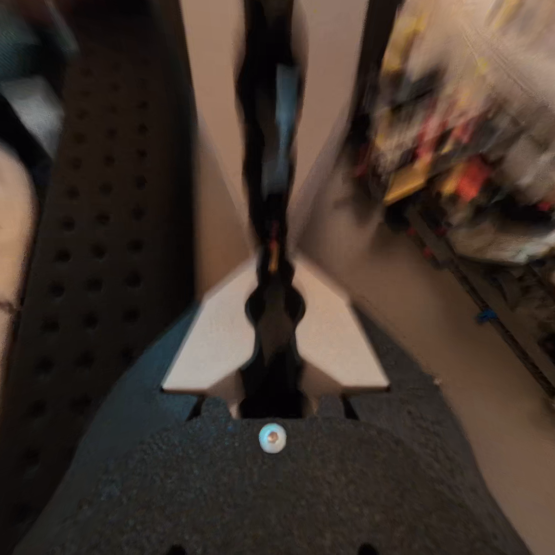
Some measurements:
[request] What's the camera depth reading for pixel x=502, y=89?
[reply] about 18 centimetres
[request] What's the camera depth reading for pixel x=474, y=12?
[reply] about 20 centimetres
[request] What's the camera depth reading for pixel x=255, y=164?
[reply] about 11 centimetres
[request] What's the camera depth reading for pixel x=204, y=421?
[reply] about 5 centimetres
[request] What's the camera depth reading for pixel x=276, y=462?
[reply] about 5 centimetres
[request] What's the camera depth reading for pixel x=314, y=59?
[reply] about 9 centimetres
